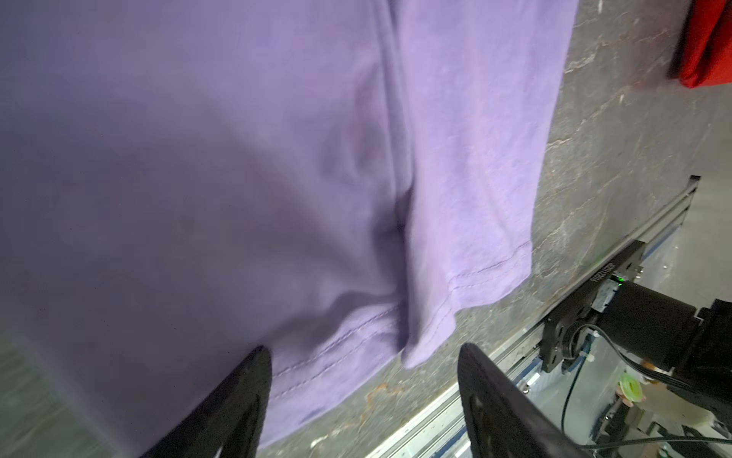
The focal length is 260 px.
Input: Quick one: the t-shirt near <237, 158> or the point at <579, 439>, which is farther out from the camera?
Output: The point at <579, 439>
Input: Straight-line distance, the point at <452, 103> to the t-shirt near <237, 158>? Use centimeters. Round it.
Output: 8 cm
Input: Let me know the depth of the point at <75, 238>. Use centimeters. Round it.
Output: 6 cm
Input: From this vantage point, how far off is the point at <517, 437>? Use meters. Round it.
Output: 0.06 m
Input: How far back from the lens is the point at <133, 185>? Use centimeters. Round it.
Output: 6 cm
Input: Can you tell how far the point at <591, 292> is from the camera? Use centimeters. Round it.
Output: 25 cm
